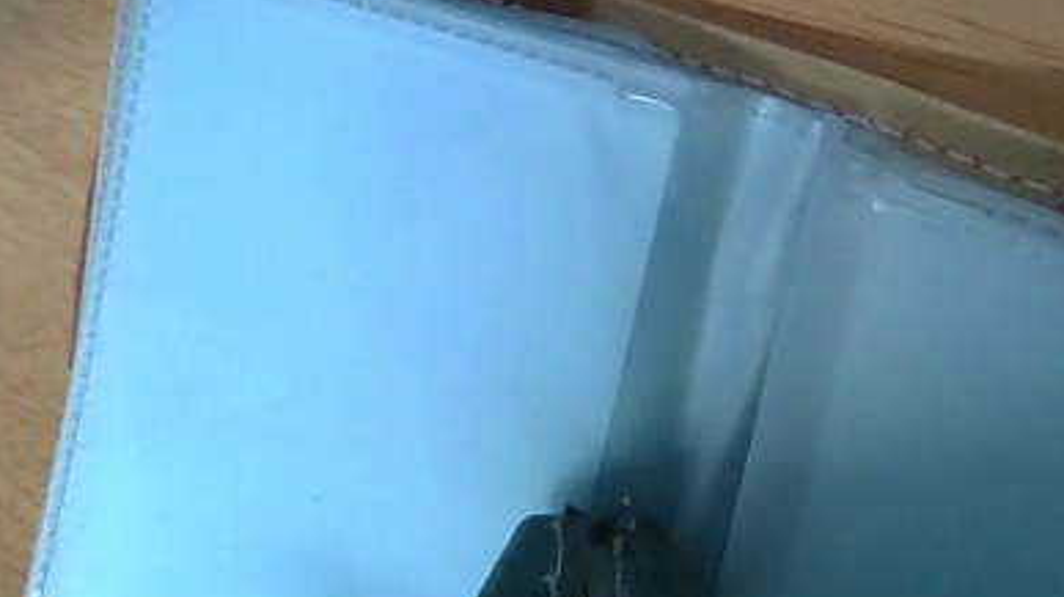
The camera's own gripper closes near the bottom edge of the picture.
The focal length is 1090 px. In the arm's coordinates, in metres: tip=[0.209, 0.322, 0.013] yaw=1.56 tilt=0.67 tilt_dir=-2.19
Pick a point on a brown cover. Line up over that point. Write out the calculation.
Brown cover: pixel (740, 45)
Where the gripper would land: (618, 555)
Gap right in the picture: about 0.012 m
Gap up in the picture: about 0.046 m
Picture right, in the arm's axes = (cos(yaw), sin(yaw)) = (cos(1.56), sin(1.56)) = (0.011, 1.000)
Picture up, in the arm's axes = (-sin(yaw), cos(yaw)) = (-1.000, 0.011)
Move = gap right * picture right + gap up * picture up = 0.012 * (0.011, 1.000) + 0.046 * (-1.000, 0.011) = (-0.046, 0.013) m
New position = tip + move = (0.209, 0.322) + (-0.046, 0.013) = (0.163, 0.335) m
Length of the move = sqrt((-0.046)^2 + 0.013^2) = 0.048 m
Lined up already (within 0.02 m)? 0.048 >= 0.02, so no
